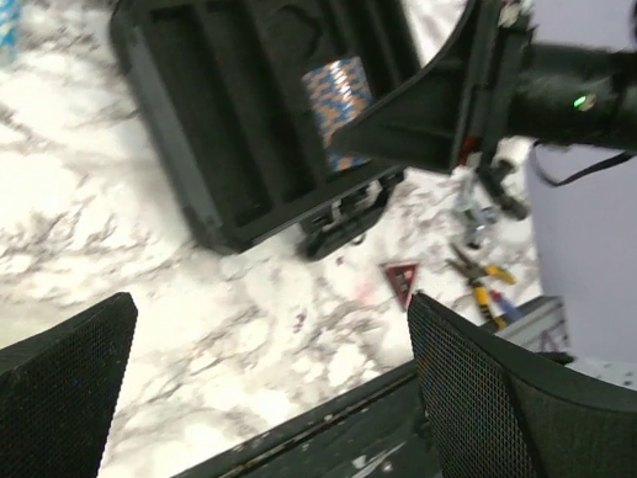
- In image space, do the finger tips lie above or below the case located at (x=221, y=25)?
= below
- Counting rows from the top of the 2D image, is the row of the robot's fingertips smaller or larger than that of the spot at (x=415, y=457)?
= smaller
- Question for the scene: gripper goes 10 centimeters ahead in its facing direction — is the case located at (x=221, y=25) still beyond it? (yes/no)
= yes
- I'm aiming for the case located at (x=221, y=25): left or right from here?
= left
